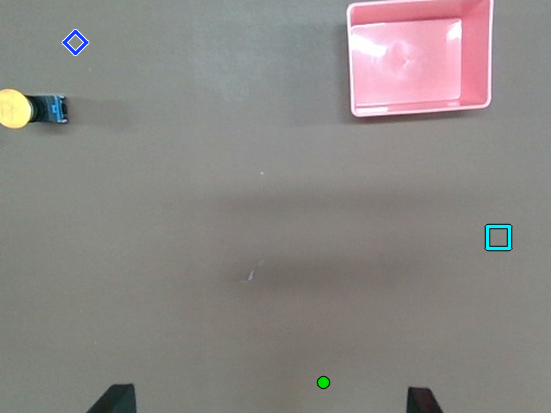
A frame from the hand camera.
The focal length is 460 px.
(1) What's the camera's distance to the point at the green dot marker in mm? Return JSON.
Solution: {"result_mm": 615}
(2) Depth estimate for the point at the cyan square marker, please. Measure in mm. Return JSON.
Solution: {"result_mm": 563}
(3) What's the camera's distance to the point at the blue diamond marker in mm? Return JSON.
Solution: {"result_mm": 546}
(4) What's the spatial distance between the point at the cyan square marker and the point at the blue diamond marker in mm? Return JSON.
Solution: {"result_mm": 555}
